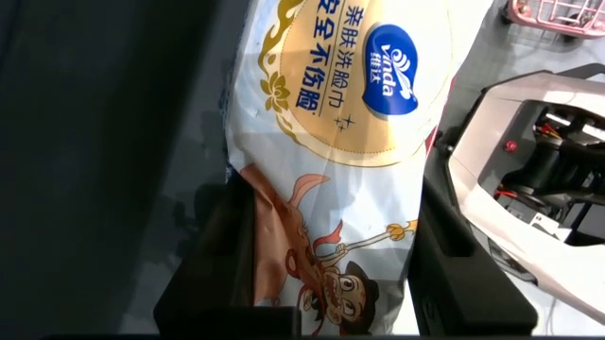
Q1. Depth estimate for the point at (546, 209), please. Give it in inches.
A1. 30.6in

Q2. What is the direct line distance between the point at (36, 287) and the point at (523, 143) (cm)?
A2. 93.8cm

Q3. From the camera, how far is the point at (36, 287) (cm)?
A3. 23.9cm

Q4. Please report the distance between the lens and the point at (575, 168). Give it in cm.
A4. 74.1cm

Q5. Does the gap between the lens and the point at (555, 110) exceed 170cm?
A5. no

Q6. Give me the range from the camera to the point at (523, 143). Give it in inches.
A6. 30.1in

